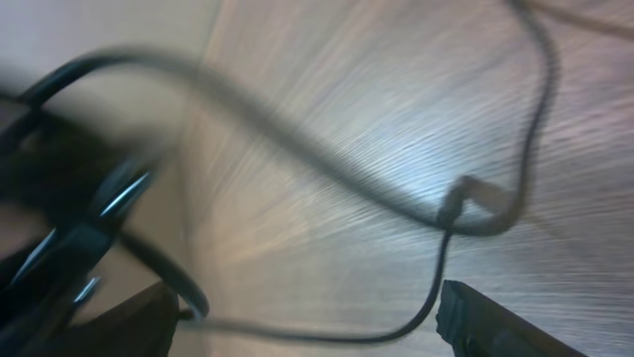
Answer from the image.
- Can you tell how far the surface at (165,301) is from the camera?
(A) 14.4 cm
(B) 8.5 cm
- B
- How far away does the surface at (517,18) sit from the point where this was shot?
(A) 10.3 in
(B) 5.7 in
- B
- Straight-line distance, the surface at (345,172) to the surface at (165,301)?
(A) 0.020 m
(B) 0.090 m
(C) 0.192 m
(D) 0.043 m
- C
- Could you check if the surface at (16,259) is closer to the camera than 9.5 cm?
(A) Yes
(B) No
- B
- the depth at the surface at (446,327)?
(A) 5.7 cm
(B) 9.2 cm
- B
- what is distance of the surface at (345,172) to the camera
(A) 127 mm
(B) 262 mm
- B
